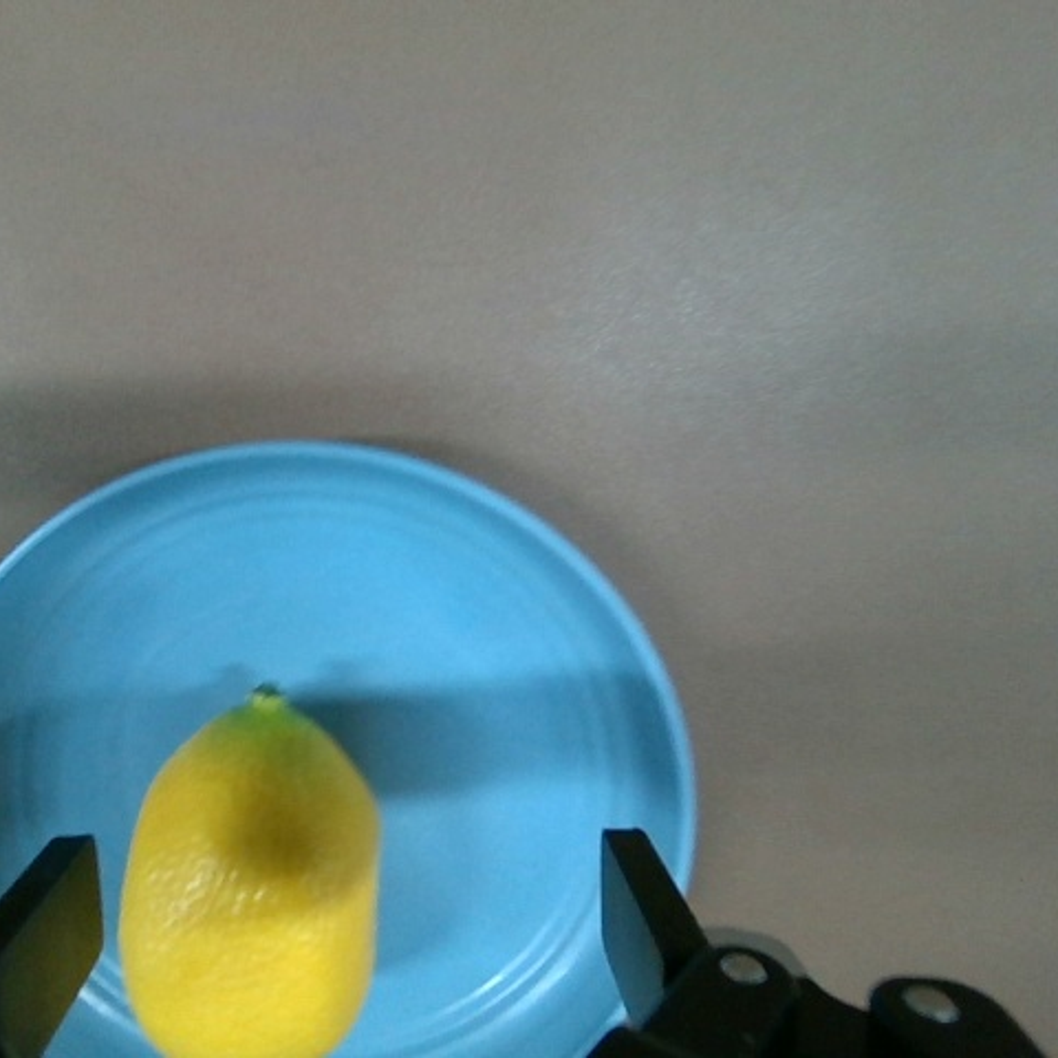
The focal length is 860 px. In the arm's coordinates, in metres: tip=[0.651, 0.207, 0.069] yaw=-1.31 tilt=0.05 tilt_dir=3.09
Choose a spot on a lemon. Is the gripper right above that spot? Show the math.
Lemon: pixel (252, 880)
Where the gripper would land: (362, 763)
Gap right in the picture ≈ -0.022 m
Gap up in the picture ≈ -0.013 m
Picture right, in the arm's axes = (cos(yaw), sin(yaw)) = (cos(-1.31), sin(-1.31)) = (0.258, -0.966)
Picture up, in the arm's axes = (-sin(yaw), cos(yaw)) = (0.966, 0.258)
Move = gap right × picture right + gap up × picture up = -0.022 × (0.258, -0.966) + (-0.013) × (0.966, 0.258) = (-0.018, 0.018) m
Goal = tip + move = (0.651, 0.207) + (-0.018, 0.018) = (0.633, 0.225) m
Distance to move = √((-0.018)² + 0.018²) = 0.025 m
Lined up (within 0.02 m)? 0.025 ≥ 0.02, so no
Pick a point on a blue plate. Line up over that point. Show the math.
Blue plate: pixel (470, 640)
Where the gripper would land: (362, 763)
Gap right in the picture ≈ 0.027 m
Gap up in the picture ≈ 0.022 m
Picture right, in the arm's axes = (cos(yaw), sin(yaw)) = (cos(-1.31), sin(-1.31)) = (0.258, -0.966)
Picture up, in the arm's axes = (-sin(yaw), cos(yaw)) = (0.966, 0.258)
Move = gap right × picture right + gap up × picture up = 0.027 × (0.258, -0.966) + 0.022 × (0.966, 0.258) = (0.028, -0.020) m
Goal = tip + move = (0.651, 0.207) + (0.028, -0.020) = (0.679, 0.187) m
Distance to move = √(0.028² + (-0.020)²) = 0.034 m
Lined up to begin with (within 0.02 m)? 0.034 ≥ 0.02, so no
